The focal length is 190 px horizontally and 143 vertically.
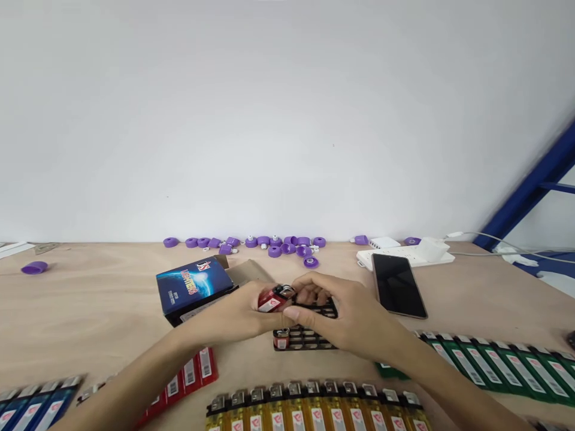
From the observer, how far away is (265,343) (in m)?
0.309

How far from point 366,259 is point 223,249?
15.22 inches

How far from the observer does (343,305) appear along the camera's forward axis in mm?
197

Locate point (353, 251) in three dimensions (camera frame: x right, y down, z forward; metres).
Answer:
(0.192, 0.141, 0.568)

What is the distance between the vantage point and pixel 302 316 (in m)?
0.194

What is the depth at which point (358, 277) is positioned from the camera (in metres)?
0.456

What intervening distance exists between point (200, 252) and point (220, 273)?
22.8cm

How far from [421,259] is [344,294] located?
415 mm

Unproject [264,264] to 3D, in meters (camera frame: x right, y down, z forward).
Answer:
(-0.063, 0.174, 0.494)

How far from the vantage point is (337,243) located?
0.603m

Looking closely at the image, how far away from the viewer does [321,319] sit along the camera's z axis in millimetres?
190

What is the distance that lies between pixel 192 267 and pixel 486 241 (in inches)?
32.94

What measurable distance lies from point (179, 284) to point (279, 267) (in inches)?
9.26

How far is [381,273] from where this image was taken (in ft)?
4.566

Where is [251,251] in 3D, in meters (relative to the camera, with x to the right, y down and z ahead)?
(-0.110, 0.142, 0.549)

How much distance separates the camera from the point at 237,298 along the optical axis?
0.688ft

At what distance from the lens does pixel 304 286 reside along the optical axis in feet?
0.796
